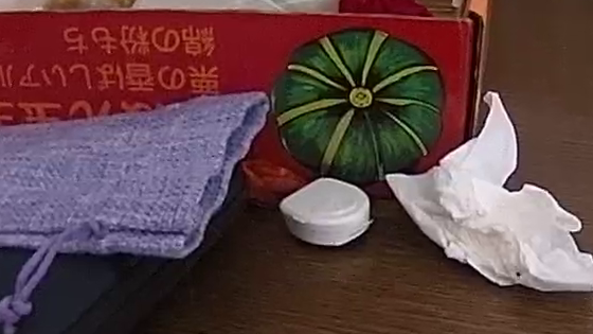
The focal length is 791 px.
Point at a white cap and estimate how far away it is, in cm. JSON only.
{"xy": [326, 211], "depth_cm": 25.4}
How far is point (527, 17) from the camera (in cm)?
47.2
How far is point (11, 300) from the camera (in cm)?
17.4
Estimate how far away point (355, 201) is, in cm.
25.8
